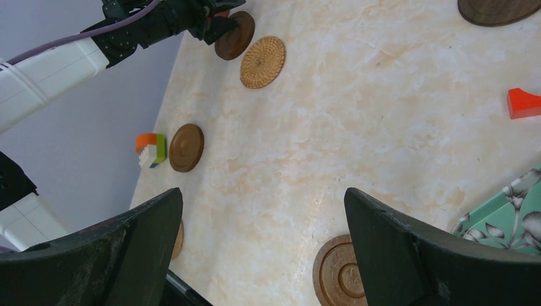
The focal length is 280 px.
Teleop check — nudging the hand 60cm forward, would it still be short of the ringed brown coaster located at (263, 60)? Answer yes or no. no
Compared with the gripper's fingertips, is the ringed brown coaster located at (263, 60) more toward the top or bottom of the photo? top
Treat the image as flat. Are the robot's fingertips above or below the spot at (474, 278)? above
